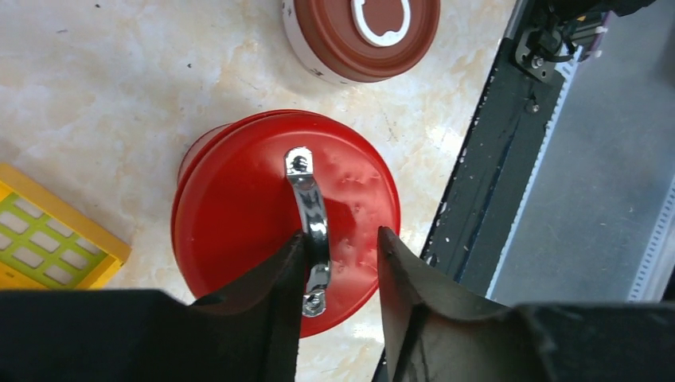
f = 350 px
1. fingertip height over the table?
About 16.7 cm.
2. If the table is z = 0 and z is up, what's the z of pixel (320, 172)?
About 15.9 cm.
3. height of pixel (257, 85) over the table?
About 0.0 cm.
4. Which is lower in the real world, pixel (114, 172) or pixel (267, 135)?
Pixel (114, 172).
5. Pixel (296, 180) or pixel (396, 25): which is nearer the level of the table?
Pixel (396, 25).
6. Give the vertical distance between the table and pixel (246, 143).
About 15.6 cm.
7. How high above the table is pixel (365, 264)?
About 16.1 cm.
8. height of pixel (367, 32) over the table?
About 6.6 cm.
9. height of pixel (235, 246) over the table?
About 15.6 cm.
